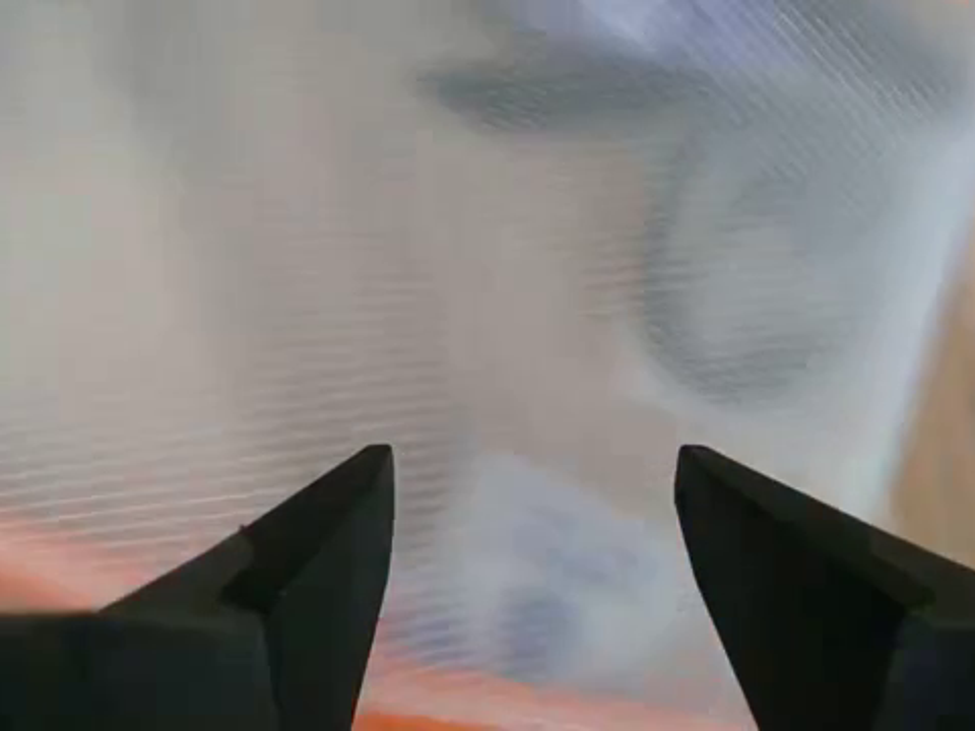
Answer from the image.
**Question:** Tell me whether the jaws would still fall short of the pouch at column 439, row 264 once pushed 17 centimetres along their axis. (yes/no)
**Answer:** no

**Question:** The pouch at column 439, row 264: how far above or below the gripper axis, as the wrist camera sees it (cm)?
**Answer:** It's 2.1 centimetres up.

**Question:** Is the pouch at column 439, row 264 on the left or right of the gripper as seen in the photo?
**Answer:** For the pouch at column 439, row 264, it's left.

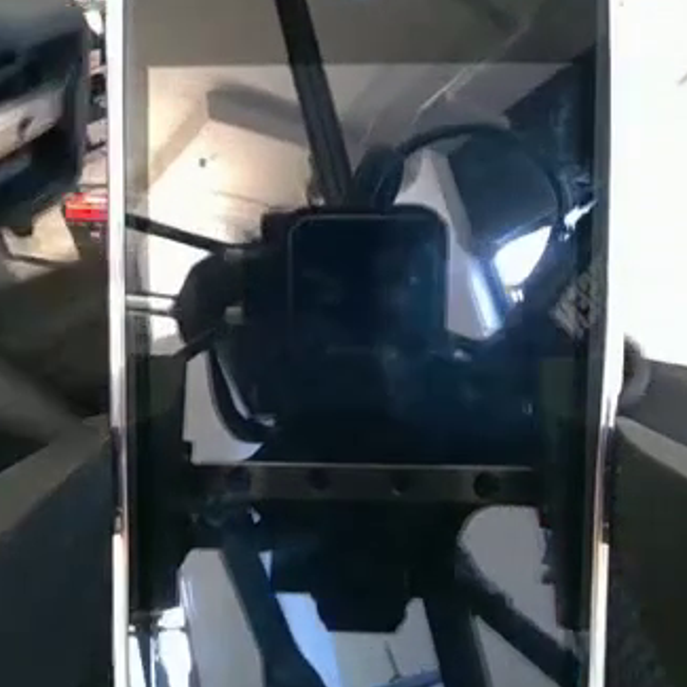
**Question:** The phone at column 366, row 273: how far above or below the gripper axis, as the wrist camera sees it (cm)?
**Answer:** It's 2.6 centimetres up.

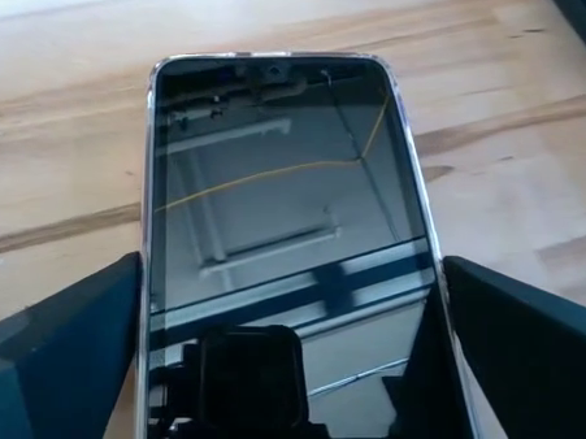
**Question:** The flat black phone at column 278, row 194: how far above or below the gripper axis, as the wrist camera sees it (cm)?
**Answer:** It's 1.7 centimetres up.

